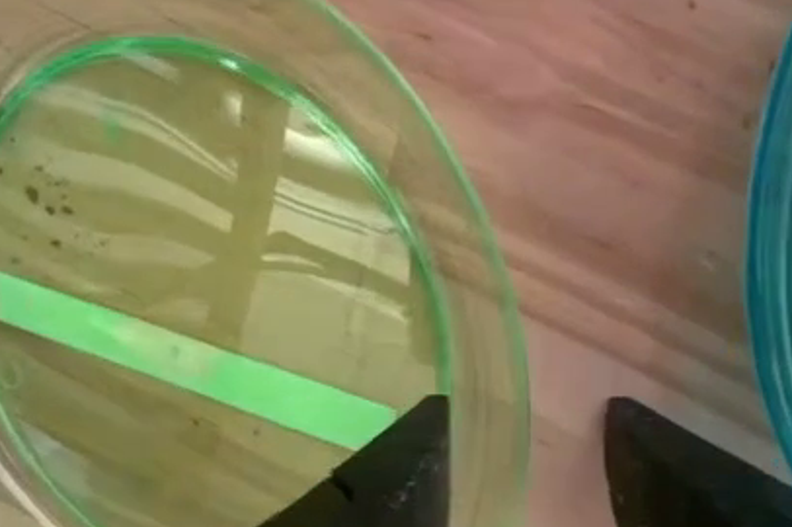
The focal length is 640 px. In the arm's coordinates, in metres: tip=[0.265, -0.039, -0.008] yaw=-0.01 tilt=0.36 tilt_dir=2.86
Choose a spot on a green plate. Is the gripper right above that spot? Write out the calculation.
Green plate: pixel (176, 311)
Spot straight below the gripper: (548, 409)
Offset right in the image ≈ -0.079 m
Offset up in the image ≈ 0.012 m
Image right, in the arm's axes = (cos(yaw), sin(yaw)) = (cos(-0.01), sin(-0.01)) = (1.000, -0.010)
Image up, in the arm's axes = (-sin(yaw), cos(yaw)) = (0.010, 1.000)
Move = offset right * image right + offset up * image up = -0.079 * (1.000, -0.010) + 0.012 * (0.010, 1.000) = (-0.079, 0.013) m
Goal = tip + move = (0.265, -0.039) + (-0.079, 0.013) = (0.186, -0.026) m
Distance to move = sqrt((-0.079)^2 + 0.013^2) = 0.080 m
Lined up (within 0.02 m)? 0.080 >= 0.02, so no
